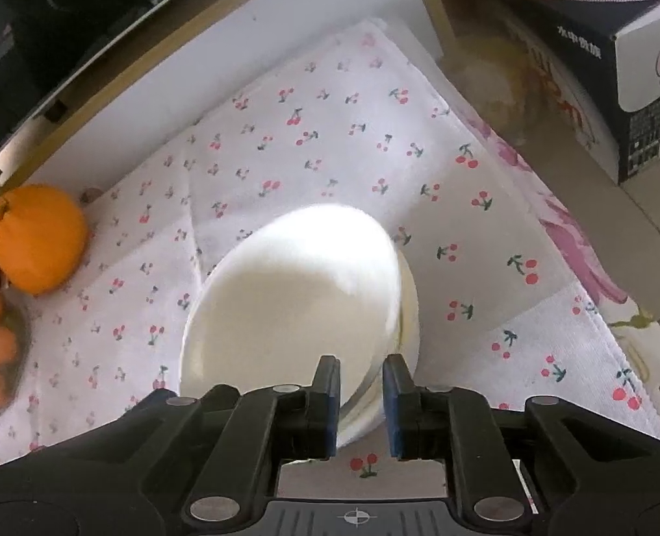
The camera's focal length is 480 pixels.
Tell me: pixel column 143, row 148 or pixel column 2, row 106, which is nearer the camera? pixel column 2, row 106
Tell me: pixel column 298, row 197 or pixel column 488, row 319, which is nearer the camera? pixel column 488, row 319
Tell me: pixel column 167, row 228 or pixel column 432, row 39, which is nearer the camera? pixel column 167, row 228
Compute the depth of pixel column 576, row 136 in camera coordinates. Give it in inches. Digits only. 23.4
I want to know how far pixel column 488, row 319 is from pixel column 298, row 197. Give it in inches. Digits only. 6.4
